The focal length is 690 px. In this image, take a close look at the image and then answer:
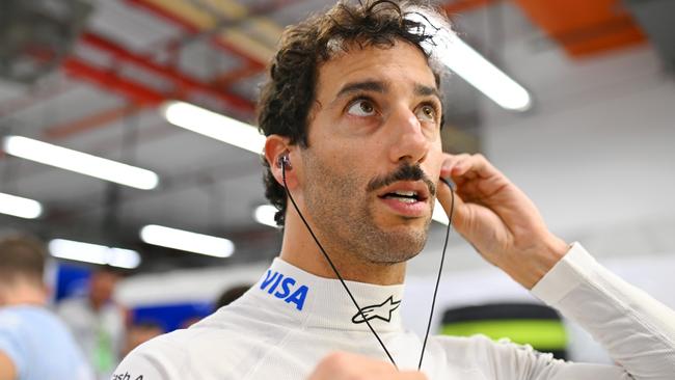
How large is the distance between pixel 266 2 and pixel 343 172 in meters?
5.45

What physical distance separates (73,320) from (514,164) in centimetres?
474

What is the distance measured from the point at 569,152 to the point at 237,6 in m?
3.65

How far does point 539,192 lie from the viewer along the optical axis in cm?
723

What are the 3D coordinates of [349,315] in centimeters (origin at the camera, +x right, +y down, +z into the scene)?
(2, 22, 119)

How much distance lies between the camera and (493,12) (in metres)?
6.61

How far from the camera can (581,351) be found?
3.23 metres

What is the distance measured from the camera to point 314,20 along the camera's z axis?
144cm

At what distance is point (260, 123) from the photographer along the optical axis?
1513mm

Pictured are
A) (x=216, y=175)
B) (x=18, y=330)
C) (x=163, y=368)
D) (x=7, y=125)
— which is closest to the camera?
(x=163, y=368)

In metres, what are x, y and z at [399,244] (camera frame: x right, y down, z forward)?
(0.10, 0.09, 1.14)

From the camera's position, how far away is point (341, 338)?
117 centimetres

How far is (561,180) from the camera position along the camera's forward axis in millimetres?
7109

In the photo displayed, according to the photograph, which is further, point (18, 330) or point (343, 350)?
point (18, 330)

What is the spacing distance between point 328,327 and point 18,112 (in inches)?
350

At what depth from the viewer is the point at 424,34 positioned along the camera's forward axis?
1.38 m

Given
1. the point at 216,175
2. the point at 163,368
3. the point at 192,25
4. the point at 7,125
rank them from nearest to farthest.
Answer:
the point at 163,368
the point at 192,25
the point at 7,125
the point at 216,175

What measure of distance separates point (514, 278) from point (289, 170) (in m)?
0.51

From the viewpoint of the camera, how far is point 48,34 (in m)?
3.69

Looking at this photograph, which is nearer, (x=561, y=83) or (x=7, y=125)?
(x=561, y=83)

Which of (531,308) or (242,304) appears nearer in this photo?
(242,304)

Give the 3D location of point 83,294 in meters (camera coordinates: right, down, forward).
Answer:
(-2.01, 0.82, 5.43)

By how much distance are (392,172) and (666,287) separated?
265cm
